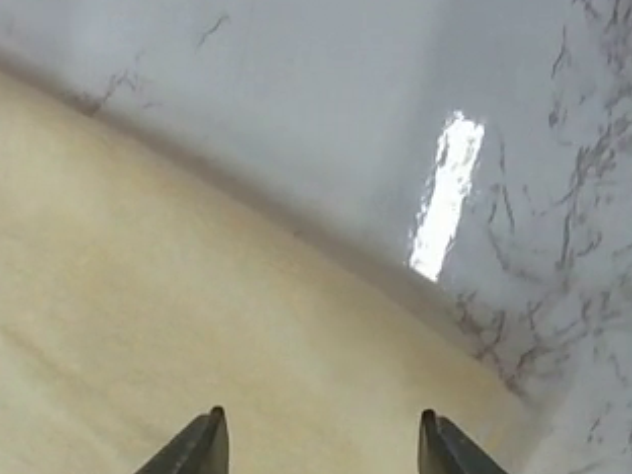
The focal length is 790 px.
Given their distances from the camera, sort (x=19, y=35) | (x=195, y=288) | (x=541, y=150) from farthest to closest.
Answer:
(x=19, y=35) > (x=195, y=288) > (x=541, y=150)

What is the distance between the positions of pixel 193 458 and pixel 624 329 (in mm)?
110

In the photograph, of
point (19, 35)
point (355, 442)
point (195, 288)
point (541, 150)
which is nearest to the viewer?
point (541, 150)

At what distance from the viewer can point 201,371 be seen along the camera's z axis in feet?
0.804

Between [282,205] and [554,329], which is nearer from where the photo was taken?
[554,329]

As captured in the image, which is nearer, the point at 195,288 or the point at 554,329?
the point at 554,329

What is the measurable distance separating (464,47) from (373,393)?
93 mm

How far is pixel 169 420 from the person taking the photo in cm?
25.4

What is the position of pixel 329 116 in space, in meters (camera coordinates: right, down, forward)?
(0.004, -0.031, 0.213)

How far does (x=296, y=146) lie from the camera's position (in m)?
0.219

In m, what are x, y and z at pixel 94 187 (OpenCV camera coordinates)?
(-0.071, -0.015, 0.258)

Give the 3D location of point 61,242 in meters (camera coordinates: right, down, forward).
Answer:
(-0.086, 0.002, 0.269)

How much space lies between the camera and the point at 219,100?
9.07 inches

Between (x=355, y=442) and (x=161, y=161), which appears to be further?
(x=161, y=161)

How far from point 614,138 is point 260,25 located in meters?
0.098

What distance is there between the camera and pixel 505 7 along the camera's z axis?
18.7 centimetres

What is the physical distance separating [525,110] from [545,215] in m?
0.025

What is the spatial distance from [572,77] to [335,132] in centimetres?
6.2

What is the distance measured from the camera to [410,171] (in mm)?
203

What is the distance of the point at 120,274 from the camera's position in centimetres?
25.8

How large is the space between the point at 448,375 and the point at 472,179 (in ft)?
0.166

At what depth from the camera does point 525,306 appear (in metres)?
0.192

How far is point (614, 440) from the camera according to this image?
184mm
